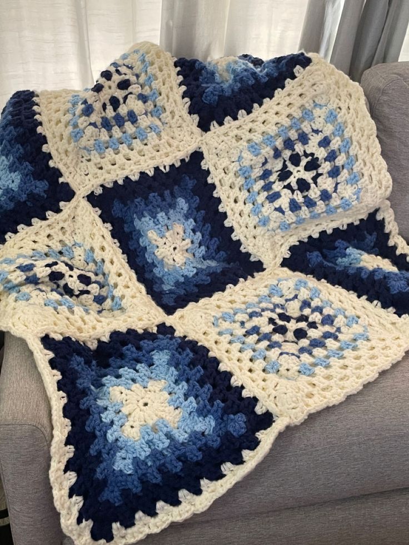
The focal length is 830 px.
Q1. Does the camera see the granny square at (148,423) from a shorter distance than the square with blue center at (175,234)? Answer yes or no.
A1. yes

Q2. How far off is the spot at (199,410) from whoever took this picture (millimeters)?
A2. 1296 millimeters

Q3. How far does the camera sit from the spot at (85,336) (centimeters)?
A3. 135.6 centimeters

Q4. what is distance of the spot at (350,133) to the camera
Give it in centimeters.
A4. 156.0 centimeters

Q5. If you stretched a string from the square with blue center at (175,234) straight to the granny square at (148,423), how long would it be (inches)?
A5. 16.9 inches

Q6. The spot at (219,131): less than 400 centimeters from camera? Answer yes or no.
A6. yes

